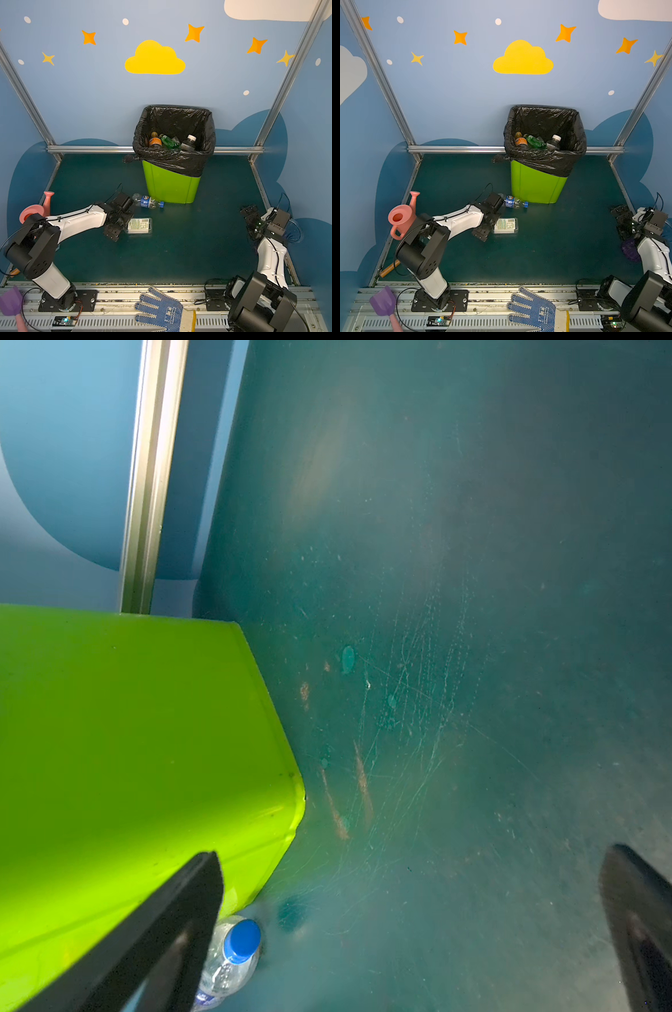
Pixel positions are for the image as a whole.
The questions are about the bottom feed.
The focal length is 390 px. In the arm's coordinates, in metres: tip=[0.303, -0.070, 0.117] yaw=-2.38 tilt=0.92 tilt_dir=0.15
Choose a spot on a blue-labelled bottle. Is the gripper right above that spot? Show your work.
Blue-labelled bottle: pixel (235, 960)
Going straight down, the gripper lands at: (572, 773)
Gap right in the image: about -0.290 m
Gap up in the image: about -0.214 m
Image right, in the arm's axes = (cos(yaw), sin(yaw)) = (cos(-2.38), sin(-2.38)) = (-0.724, -0.690)
Image up, in the arm's axes = (-sin(yaw), cos(yaw)) = (0.690, -0.724)
Move = gap right * image right + gap up * image up = -0.290 * (-0.724, -0.690) + (-0.214) * (0.690, -0.724) = (0.062, 0.355) m
Goal = tip + move = (0.303, -0.070) + (0.062, 0.355) = (0.365, 0.285) m
Distance to move = sqrt(0.062^2 + 0.355^2) = 0.360 m
Lined up (within 0.02 m)? 0.360 >= 0.02, so no
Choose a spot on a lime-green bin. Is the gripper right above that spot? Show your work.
Lime-green bin: pixel (94, 773)
Going straight down, the gripper lands at: (572, 773)
Gap right in the image: about -0.250 m
Gap up in the image: about -0.025 m
Image right, in the arm's axes = (cos(yaw), sin(yaw)) = (cos(-2.38), sin(-2.38)) = (-0.724, -0.690)
Image up, in the arm's axes = (-sin(yaw), cos(yaw)) = (0.690, -0.724)
Move = gap right * image right + gap up * image up = -0.250 * (-0.724, -0.690) + (-0.025) * (0.690, -0.724) = (0.164, 0.191) m
Goal = tip + move = (0.303, -0.070) + (0.164, 0.191) = (0.467, 0.121) m
Distance to move = sqrt(0.164^2 + 0.191^2) = 0.252 m
Lined up (within 0.02 m)? 0.252 >= 0.02, so no
